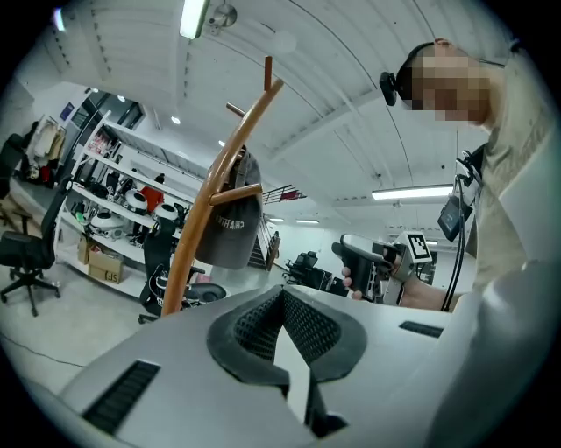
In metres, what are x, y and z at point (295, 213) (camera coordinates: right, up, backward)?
(0.699, 0.376, -5.223)

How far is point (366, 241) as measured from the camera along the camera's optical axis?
21.2cm

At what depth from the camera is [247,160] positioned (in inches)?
10.88

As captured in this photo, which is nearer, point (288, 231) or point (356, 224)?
point (356, 224)

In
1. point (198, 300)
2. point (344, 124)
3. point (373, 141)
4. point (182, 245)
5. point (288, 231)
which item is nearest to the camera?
point (182, 245)

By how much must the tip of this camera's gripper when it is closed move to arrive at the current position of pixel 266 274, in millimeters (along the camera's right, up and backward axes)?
(-389, -1706, -4199)

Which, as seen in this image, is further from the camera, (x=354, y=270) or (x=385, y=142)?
(x=385, y=142)

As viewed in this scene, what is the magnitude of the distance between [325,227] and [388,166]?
3.237m

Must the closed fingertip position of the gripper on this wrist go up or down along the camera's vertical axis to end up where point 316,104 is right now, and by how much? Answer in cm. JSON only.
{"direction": "up", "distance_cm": 142.3}

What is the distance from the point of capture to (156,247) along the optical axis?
875 millimetres

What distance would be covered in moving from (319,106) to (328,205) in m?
2.473

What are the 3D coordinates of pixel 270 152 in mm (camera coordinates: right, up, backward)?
(-146, 1321, -2333)

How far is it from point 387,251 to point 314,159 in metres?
2.345

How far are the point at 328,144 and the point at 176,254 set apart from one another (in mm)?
2169

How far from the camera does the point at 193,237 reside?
192 mm

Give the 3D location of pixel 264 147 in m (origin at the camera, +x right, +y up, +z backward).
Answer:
(-0.257, 1.396, -2.264)

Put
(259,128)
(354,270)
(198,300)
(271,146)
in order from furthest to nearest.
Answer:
(271,146) > (259,128) > (198,300) > (354,270)

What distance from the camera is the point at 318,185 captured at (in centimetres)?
301.2

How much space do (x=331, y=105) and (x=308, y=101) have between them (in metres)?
0.266

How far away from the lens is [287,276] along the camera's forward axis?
4.476 metres

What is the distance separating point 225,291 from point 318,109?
2.445 m

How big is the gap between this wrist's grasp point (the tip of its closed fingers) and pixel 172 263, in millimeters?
195

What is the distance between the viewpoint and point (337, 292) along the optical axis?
135.87 inches

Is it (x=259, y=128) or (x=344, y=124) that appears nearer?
(x=344, y=124)

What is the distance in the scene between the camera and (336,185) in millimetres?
2691

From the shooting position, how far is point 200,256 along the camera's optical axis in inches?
10.58

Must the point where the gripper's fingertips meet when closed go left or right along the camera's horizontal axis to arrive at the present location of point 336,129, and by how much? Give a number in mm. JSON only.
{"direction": "right", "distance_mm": 746}
